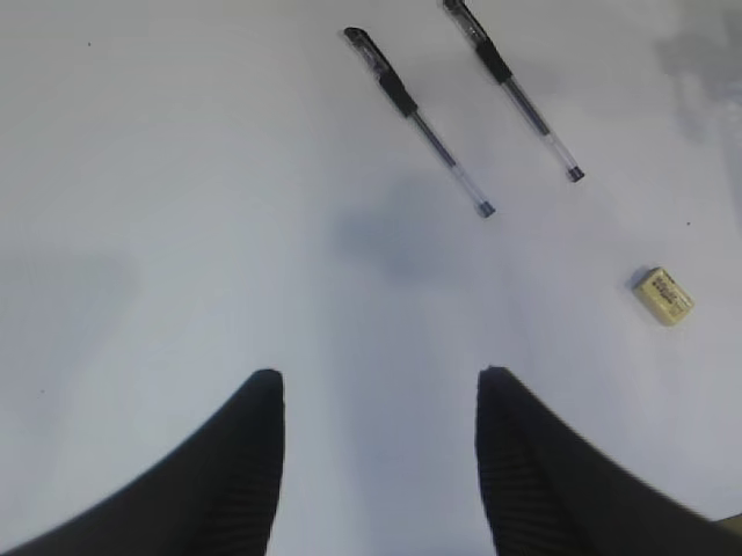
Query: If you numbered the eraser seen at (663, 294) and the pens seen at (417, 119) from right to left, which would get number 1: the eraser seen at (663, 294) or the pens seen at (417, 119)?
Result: the eraser
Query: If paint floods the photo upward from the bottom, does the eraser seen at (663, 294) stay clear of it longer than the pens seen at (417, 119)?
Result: no
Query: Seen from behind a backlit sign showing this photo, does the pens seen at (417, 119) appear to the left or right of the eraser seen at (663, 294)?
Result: right
